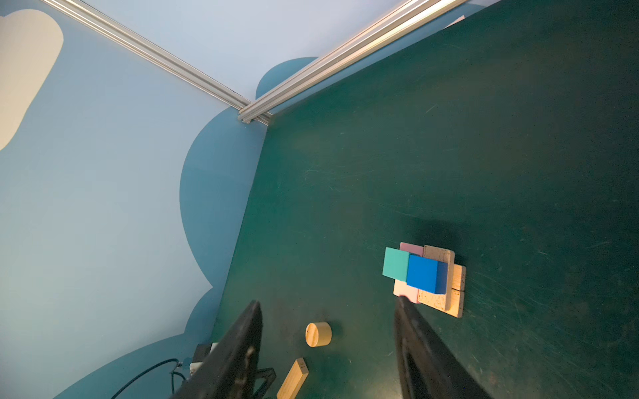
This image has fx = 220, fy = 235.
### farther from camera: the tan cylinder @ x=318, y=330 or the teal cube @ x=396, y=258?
tan cylinder

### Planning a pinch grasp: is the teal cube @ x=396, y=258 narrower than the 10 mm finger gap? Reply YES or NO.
NO

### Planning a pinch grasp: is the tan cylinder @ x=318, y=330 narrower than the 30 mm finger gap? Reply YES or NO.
NO

